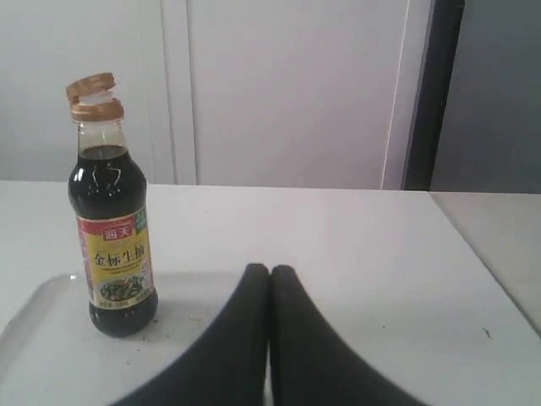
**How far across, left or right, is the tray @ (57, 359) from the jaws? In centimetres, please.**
Left: 19.4 centimeters

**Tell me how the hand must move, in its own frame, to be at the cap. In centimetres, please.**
Left: 14.0 centimeters, up: 1.5 centimeters and forward: 24.3 centimeters

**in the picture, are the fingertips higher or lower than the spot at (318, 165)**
Lower

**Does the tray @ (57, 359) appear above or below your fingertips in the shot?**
Below

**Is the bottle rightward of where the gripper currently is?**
No

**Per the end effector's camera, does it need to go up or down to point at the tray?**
Down

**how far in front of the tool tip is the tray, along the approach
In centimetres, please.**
20.9 centimeters

